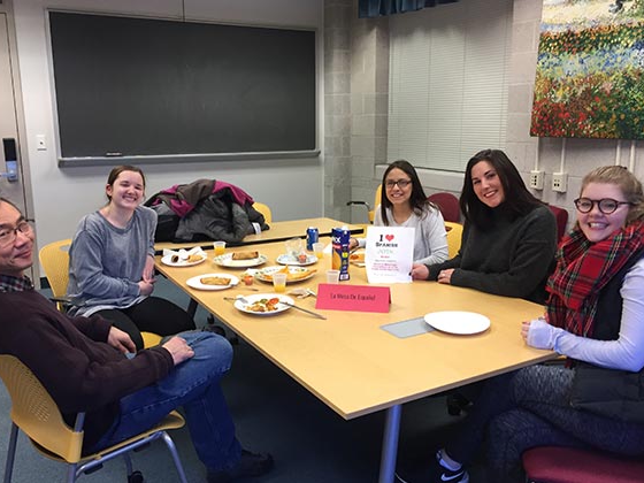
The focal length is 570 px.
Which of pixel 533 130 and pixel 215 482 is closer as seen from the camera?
pixel 215 482

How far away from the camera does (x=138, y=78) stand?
4.68 meters

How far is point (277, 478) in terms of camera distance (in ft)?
7.13

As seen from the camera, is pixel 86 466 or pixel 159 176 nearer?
pixel 86 466

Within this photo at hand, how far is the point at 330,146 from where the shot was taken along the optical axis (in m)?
5.63

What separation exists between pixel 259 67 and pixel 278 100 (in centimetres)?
35

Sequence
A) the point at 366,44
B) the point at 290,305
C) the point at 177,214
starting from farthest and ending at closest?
the point at 366,44
the point at 177,214
the point at 290,305

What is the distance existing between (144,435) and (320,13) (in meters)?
4.65

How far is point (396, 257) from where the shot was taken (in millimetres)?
2422

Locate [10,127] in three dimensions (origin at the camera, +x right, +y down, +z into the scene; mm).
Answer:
(-2412, -887, 4389)

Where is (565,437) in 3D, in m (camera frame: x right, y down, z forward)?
(0.67, 0.54, 1.59)

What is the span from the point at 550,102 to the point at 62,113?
3.57m

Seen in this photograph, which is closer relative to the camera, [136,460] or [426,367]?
[426,367]

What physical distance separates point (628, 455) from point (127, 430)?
1.38 meters

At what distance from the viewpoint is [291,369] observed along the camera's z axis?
62.6 inches

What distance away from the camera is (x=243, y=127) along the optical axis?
520 cm

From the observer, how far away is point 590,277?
1.62 metres

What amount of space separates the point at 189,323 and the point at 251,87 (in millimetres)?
3097

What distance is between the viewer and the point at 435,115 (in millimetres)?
4921

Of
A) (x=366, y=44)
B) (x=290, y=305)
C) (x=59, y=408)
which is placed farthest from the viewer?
(x=366, y=44)

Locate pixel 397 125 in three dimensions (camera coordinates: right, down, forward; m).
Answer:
(0.69, -1.06, 5.28)

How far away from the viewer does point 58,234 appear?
4679 mm

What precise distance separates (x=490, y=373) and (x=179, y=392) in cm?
91
